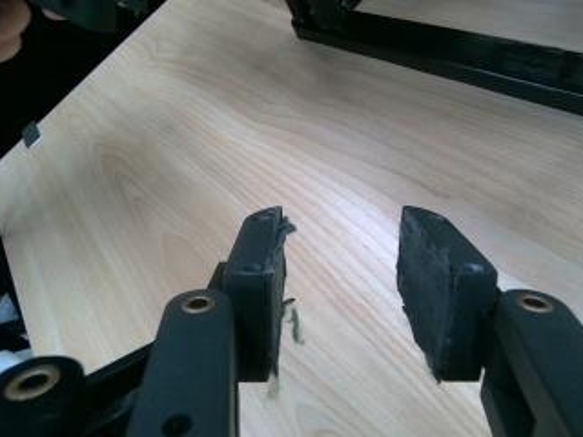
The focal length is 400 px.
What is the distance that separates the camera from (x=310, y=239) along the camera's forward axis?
0.758ft

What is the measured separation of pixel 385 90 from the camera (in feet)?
0.862

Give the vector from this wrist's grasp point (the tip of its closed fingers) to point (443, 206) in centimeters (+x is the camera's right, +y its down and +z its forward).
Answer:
(6.5, -1.3, 9.2)

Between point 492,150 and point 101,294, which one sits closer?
point 492,150

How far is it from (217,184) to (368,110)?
0.119m

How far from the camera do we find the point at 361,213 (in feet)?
0.734

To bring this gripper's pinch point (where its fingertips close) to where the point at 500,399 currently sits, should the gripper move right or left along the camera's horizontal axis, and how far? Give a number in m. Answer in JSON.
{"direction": "right", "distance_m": 0.022}

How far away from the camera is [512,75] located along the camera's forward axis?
0.210 m

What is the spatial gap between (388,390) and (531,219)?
103 mm

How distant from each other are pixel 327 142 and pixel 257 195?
0.191 feet

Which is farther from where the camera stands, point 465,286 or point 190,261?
point 190,261

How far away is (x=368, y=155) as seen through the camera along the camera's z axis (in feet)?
0.793

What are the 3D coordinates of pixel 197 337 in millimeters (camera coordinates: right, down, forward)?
(-15, 19, 62)

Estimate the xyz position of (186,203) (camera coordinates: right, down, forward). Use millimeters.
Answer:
(-77, -11, 296)

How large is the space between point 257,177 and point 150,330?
0.397 feet

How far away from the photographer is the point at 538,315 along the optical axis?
64mm

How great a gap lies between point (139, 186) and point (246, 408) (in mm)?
209

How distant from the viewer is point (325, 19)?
31.5 cm

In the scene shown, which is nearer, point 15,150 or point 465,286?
point 465,286

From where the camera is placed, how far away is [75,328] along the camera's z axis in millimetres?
285

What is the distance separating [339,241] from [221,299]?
156 mm

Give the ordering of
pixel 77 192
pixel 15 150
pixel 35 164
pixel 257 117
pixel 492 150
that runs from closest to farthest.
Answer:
1. pixel 492 150
2. pixel 257 117
3. pixel 77 192
4. pixel 35 164
5. pixel 15 150

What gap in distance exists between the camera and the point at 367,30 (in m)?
0.286

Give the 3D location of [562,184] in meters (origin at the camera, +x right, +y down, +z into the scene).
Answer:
(0.129, -0.016, 0.181)

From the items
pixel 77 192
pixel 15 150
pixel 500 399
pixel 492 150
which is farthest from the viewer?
pixel 15 150

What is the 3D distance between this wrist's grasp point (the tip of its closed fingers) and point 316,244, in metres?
0.116

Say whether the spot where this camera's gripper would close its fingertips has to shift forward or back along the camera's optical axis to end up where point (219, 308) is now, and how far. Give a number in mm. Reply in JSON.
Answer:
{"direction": "back", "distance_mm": 43}
